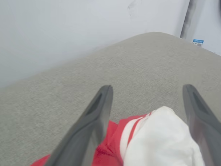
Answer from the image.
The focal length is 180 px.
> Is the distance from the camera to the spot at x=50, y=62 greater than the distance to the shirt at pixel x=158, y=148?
yes
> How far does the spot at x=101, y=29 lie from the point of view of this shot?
64.7cm
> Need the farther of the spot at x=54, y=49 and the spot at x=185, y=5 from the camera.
the spot at x=185, y=5
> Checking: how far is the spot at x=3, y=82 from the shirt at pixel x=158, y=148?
47.8cm
